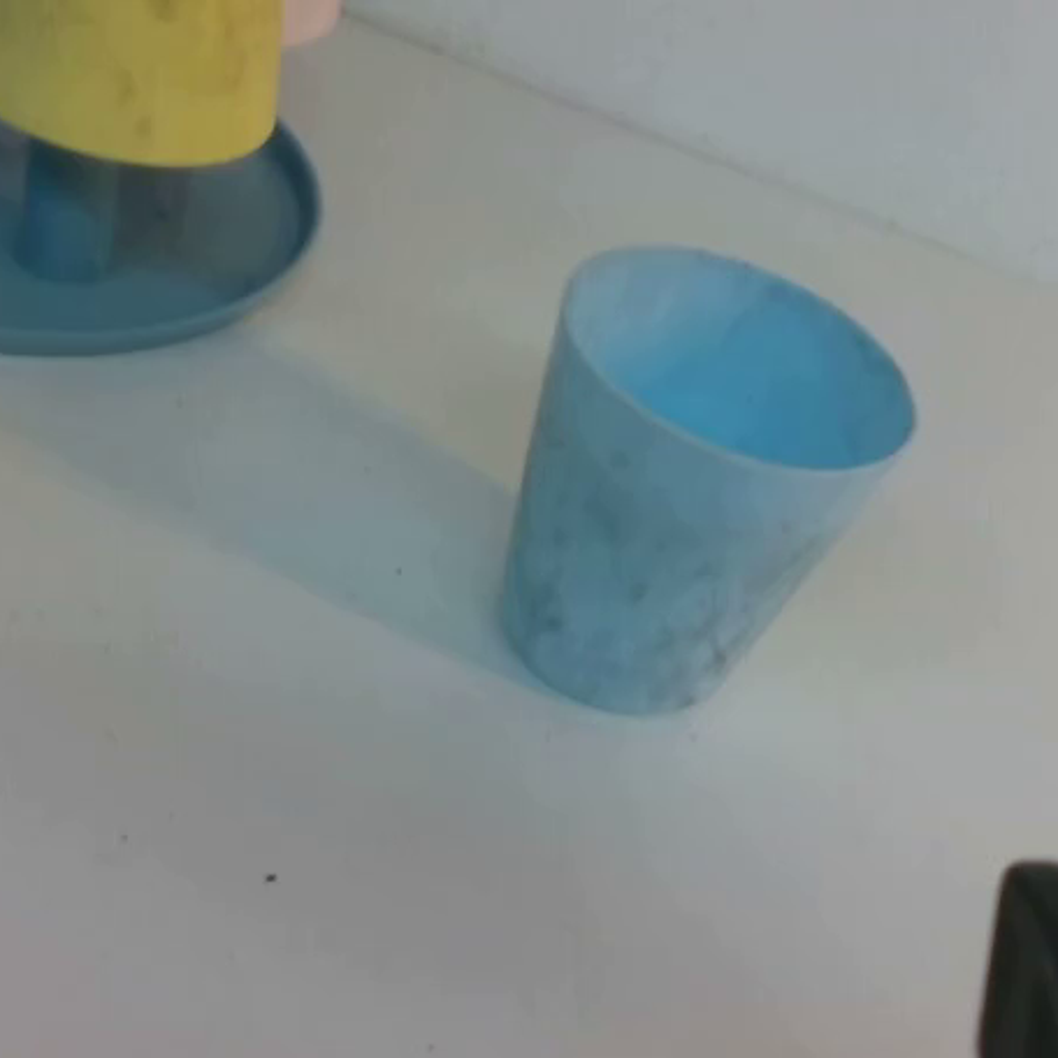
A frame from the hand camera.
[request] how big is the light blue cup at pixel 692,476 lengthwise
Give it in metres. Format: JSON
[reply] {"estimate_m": 0.108}
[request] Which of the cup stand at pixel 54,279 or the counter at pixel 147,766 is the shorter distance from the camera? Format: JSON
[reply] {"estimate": "counter"}
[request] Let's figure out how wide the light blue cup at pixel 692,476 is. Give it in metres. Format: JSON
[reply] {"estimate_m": 0.069}
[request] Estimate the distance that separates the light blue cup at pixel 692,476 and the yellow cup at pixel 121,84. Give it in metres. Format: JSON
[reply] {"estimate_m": 0.157}
